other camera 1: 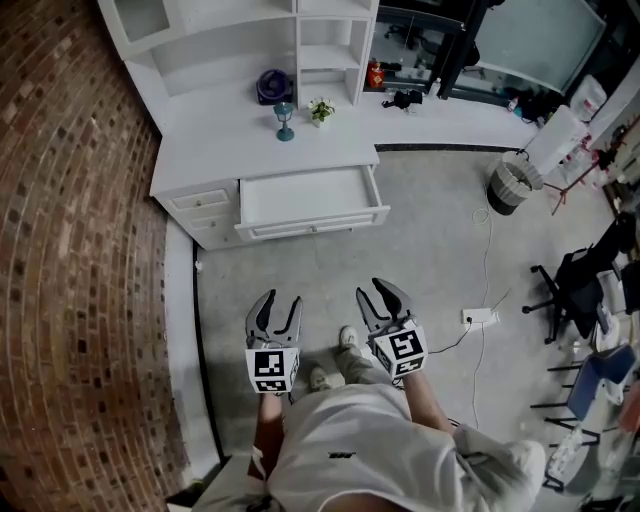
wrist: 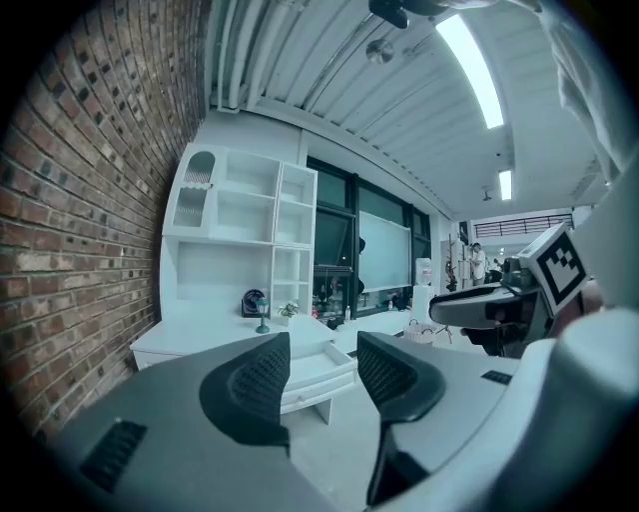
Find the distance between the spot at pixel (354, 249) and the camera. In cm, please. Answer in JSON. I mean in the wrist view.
{"result_cm": 207}
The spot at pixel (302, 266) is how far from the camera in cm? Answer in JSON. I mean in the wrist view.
{"result_cm": 124}
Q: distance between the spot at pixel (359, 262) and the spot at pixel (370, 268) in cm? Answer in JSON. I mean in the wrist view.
{"result_cm": 26}
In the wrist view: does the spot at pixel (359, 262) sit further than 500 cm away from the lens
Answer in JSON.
{"result": false}
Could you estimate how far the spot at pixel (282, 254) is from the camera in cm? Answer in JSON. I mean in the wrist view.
{"result_cm": 130}
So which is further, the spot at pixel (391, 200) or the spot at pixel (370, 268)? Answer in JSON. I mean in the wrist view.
{"result": "spot at pixel (391, 200)"}
